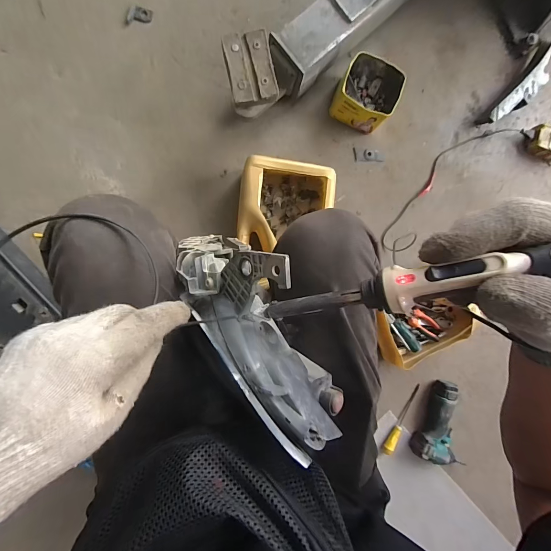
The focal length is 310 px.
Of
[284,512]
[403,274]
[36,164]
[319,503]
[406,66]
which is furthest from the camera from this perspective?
[406,66]

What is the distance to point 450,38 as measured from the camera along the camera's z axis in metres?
0.839

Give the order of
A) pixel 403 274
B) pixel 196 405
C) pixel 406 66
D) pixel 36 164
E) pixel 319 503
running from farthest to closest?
pixel 406 66 → pixel 36 164 → pixel 196 405 → pixel 319 503 → pixel 403 274

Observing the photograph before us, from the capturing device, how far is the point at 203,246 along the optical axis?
1.294 feet

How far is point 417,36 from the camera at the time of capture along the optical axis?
2.676 feet

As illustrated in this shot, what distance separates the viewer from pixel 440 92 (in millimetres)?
824

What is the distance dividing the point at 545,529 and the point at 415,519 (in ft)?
2.551

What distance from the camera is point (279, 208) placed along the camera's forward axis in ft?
2.453

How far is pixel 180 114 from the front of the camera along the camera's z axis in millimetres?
710

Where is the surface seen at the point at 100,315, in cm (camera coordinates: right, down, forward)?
(-12.2, 2.8, 21.6)

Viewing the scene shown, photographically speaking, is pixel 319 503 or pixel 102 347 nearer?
pixel 102 347

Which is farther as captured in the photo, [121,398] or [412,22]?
[412,22]

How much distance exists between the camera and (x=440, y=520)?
843mm

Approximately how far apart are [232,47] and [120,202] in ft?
1.426

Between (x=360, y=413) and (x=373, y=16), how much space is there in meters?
0.791

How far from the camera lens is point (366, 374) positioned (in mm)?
327

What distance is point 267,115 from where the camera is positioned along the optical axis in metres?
0.732

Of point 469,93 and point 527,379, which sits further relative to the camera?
point 469,93

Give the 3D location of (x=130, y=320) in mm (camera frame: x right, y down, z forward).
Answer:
(-97, 30, 207)

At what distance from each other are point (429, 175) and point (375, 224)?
0.202m

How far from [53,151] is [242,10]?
537mm

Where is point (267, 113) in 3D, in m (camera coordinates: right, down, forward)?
(-0.020, -0.383, 0.733)

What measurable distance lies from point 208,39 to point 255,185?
0.382 metres
